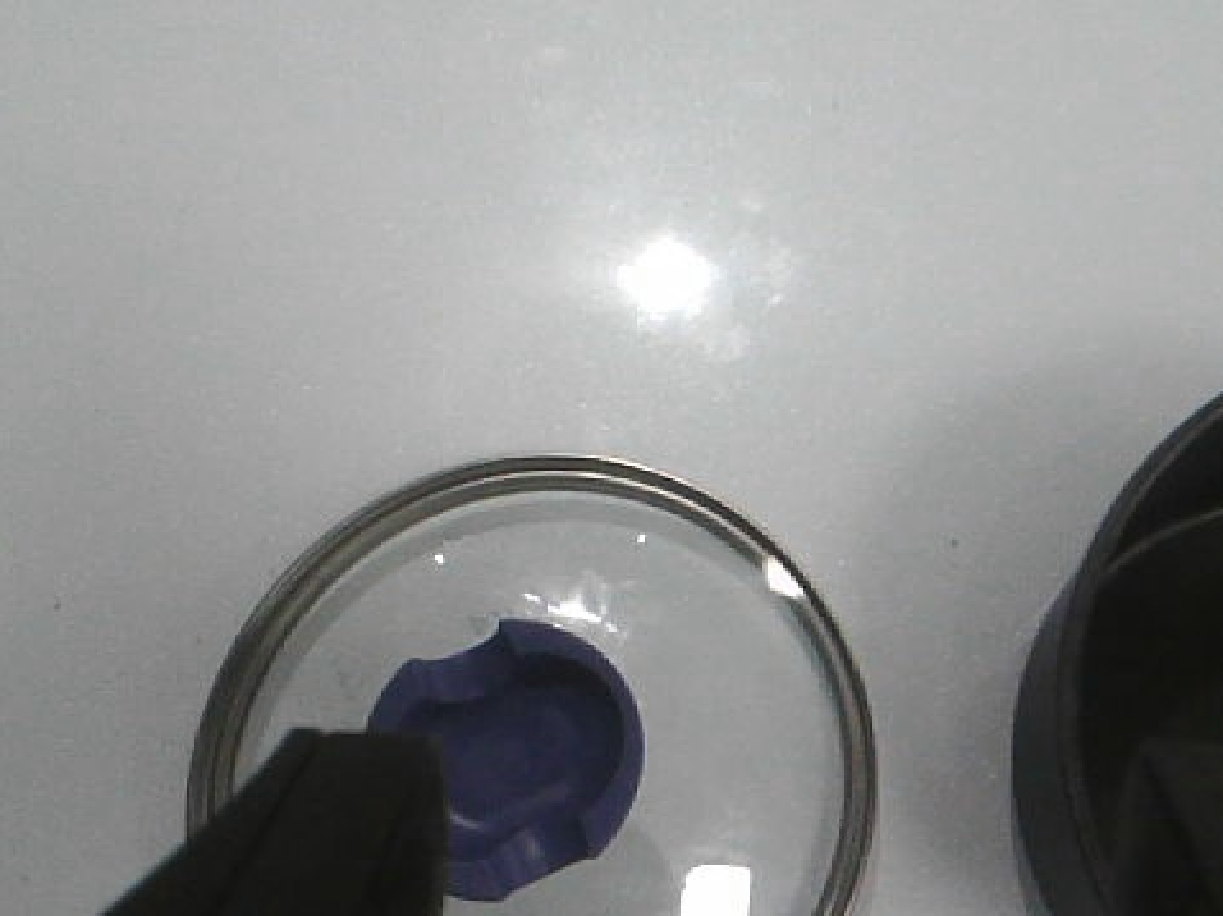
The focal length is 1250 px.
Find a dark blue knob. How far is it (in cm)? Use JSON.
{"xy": [528, 715], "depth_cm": 28.5}
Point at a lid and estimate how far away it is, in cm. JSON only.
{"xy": [625, 881], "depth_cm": 32.3}
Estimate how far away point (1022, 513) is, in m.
0.349
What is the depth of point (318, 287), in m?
0.370
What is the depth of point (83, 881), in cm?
32.3
